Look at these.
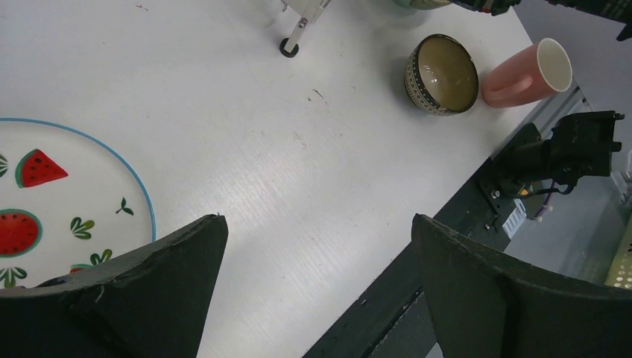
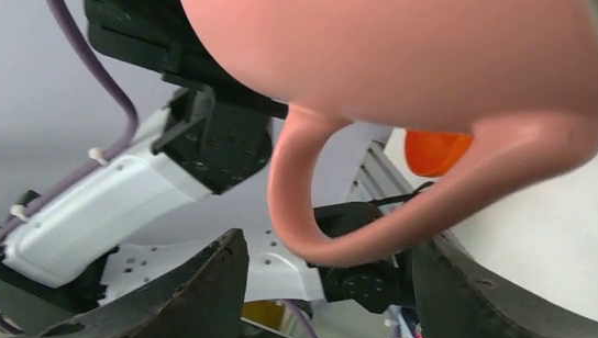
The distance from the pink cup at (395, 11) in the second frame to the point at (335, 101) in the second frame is 3.0 cm.
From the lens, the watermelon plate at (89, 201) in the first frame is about 29.2 cm away.
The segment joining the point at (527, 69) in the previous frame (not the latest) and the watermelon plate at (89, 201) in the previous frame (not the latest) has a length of 56.5 cm.
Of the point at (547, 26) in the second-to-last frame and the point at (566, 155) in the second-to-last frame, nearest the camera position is the point at (566, 155) in the second-to-last frame.
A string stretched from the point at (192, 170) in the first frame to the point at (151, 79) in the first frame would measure 10.5 cm.
